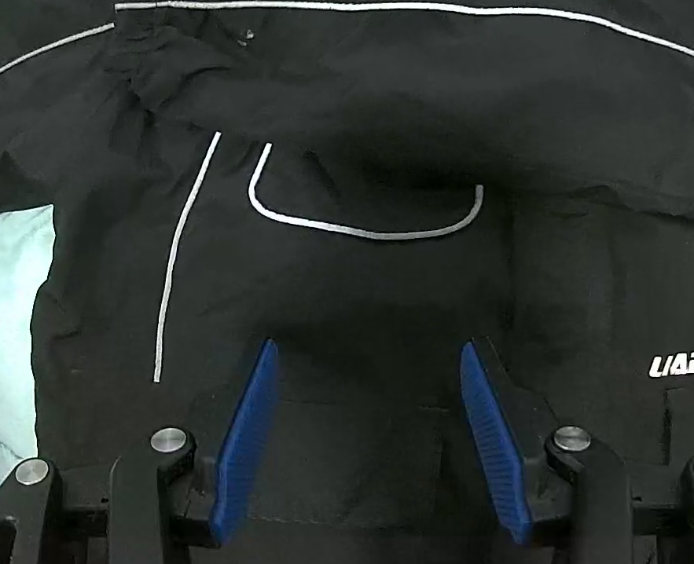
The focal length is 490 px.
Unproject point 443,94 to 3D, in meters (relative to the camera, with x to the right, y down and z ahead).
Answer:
(0.040, -0.078, 0.188)

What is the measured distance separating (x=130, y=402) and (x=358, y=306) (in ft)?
0.38

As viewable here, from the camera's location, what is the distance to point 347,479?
0.19m

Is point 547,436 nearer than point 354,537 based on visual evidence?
Yes

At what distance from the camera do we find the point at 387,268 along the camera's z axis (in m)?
0.19

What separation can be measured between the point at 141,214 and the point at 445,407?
15.4 centimetres

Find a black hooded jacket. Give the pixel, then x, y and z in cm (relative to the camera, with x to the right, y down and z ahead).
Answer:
(453, 78), at (4.5, -8.5, 18.8)

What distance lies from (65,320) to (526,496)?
21.4 centimetres

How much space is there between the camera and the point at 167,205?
0.20m

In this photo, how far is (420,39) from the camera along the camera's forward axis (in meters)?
0.19

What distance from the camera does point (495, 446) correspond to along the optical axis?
3.32 inches

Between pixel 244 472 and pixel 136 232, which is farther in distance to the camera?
pixel 136 232

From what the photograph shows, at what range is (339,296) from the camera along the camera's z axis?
7.54 inches

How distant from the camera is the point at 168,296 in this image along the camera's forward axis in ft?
0.66

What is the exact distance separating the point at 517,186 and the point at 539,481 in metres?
0.14

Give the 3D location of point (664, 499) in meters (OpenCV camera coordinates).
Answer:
(0.055, 0.041, 0.066)

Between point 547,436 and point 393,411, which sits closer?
point 547,436

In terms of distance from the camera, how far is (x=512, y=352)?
0.18 meters
